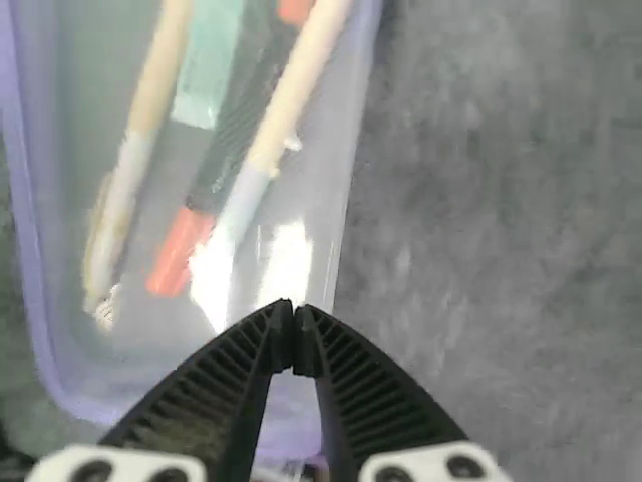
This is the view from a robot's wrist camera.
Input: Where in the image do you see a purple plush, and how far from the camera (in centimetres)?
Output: I can't see the purple plush here.
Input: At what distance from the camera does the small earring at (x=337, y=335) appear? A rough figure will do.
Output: This image doesn't seem to have a small earring in it.
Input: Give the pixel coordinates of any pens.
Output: (x=182, y=252)
